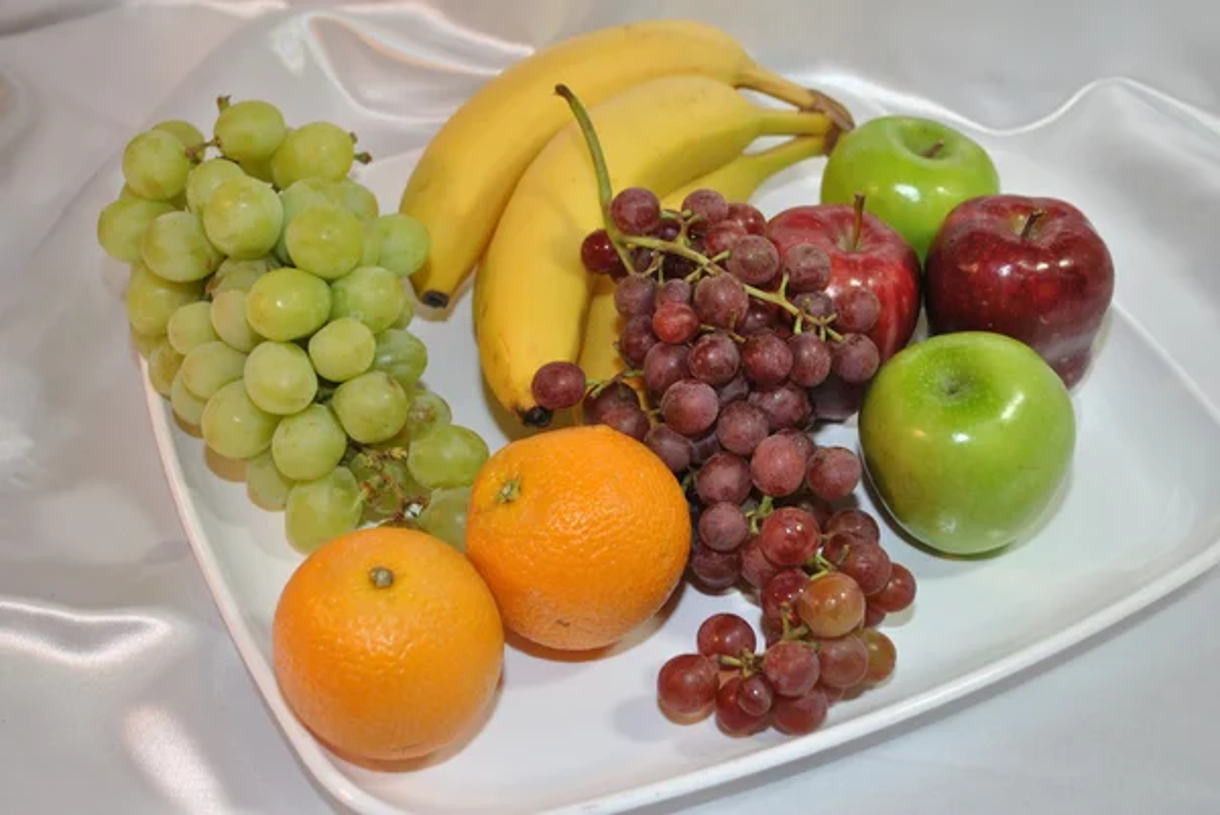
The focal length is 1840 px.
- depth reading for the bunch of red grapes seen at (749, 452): 0.628 metres
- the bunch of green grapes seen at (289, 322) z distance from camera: 0.631 metres
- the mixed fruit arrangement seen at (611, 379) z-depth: 0.676 metres
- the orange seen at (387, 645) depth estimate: 0.557 metres
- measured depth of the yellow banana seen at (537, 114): 0.746 metres
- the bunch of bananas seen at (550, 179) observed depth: 0.708 metres
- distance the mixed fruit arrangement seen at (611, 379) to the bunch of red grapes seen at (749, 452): 0.072 metres
